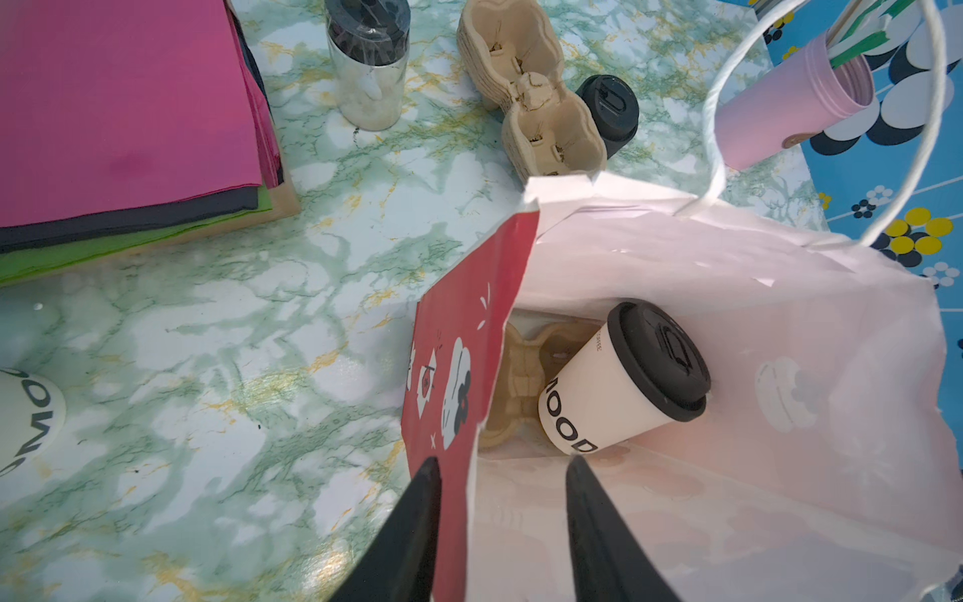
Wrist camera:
Q1. Which horizontal side of the brown moulded-pulp cup carrier at <512, 385> does the robot's hand occupy in the photo?
A: right B: left
A1. B

Q2. If the goal is to move the gripper toward the takeout coffee at <615, 385>, is the correct sideways direction left or right?
A: left B: right
A2. B

Q3. Moving 8.4 centimetres along the pointing direction, do the gripper's fingertips overshoot the takeout coffee at <615, 385>?
A: No B: Yes
A3. A

